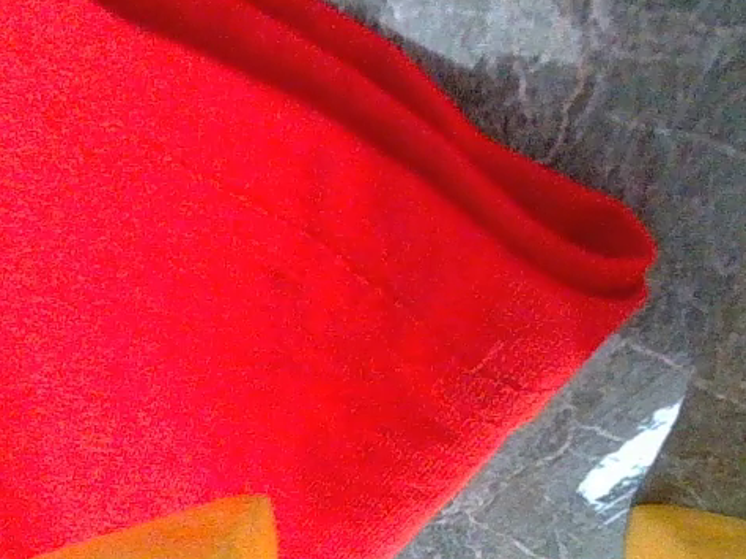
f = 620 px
- the move, not forward, that aims the claw at the red cloth at (243,265)?
1) 2.7 centimetres right / 4.1 centimetres down 2) 2.7 centimetres left / 4.1 centimetres down 3) 2.7 centimetres left / 4.1 centimetres up 4) 2.7 centimetres right / 4.1 centimetres up
- 3
